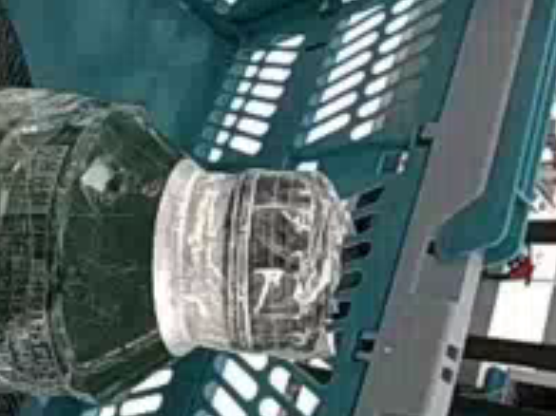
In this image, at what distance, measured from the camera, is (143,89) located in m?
0.405

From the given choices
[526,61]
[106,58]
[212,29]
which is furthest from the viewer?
[212,29]

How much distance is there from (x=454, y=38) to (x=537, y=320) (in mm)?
2365

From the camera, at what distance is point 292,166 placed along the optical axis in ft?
1.088

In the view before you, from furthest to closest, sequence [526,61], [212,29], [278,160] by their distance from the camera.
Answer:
1. [212,29]
2. [278,160]
3. [526,61]

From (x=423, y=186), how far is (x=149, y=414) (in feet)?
0.578

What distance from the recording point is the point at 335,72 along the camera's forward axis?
0.341 meters

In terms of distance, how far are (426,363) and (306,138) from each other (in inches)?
6.22

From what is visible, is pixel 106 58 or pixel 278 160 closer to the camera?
pixel 278 160

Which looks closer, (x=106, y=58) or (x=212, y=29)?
(x=106, y=58)

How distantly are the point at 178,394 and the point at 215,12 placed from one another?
0.848 ft

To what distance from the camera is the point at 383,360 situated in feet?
0.738

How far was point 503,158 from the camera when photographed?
0.783 feet

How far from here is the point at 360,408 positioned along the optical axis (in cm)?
22.1

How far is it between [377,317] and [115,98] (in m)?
0.237

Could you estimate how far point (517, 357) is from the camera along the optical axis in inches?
58.07

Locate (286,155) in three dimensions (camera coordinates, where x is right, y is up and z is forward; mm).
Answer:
(4, 28, 333)

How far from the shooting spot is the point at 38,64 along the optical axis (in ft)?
1.188

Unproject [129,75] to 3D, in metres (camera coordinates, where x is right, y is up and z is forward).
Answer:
(-0.096, 0.086, 0.400)

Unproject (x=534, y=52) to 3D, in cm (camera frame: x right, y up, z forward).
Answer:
(10.3, 6.3, 25.5)

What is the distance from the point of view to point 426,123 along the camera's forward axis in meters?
0.268

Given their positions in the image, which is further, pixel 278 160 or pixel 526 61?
pixel 278 160

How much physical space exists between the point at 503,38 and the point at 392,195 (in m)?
0.081
